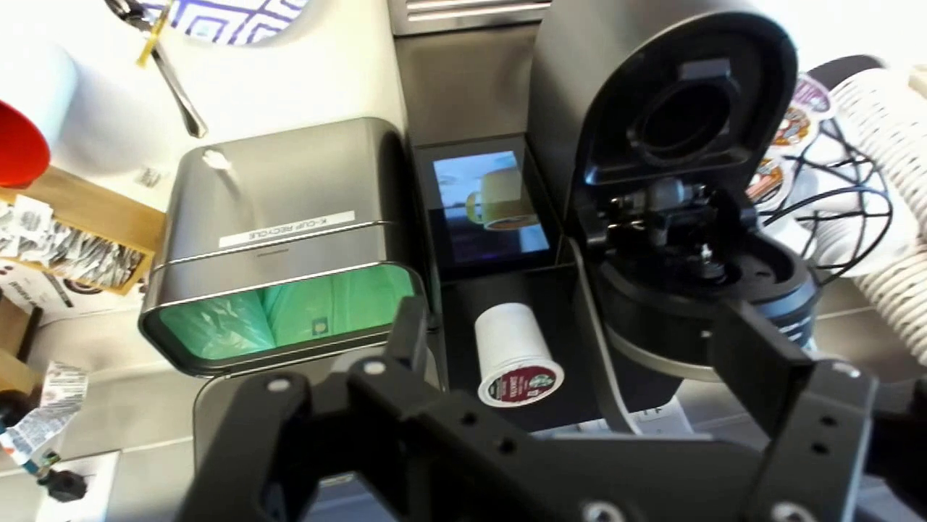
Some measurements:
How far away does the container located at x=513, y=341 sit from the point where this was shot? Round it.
30 cm.
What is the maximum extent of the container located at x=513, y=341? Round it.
6 cm.
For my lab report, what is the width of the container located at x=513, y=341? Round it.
4 cm.
